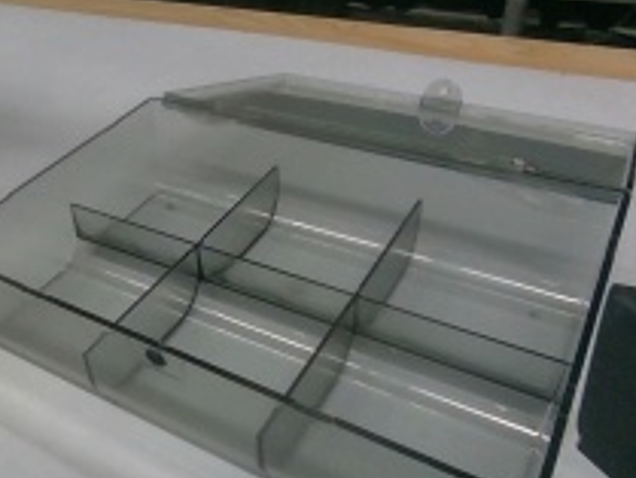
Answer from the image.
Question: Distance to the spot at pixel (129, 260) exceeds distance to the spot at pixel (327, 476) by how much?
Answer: Approximately 3.4 inches.

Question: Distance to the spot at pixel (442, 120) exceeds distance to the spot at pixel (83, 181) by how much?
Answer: Approximately 3.8 inches.

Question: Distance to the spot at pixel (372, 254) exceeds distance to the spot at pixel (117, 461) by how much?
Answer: Approximately 3.0 inches.

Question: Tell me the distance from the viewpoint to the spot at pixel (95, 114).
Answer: About 14.5 inches.

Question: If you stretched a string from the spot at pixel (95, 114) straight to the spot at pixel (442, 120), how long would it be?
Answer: approx 7.4 inches

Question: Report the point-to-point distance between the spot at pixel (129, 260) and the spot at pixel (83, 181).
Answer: Estimated: 1.4 inches.

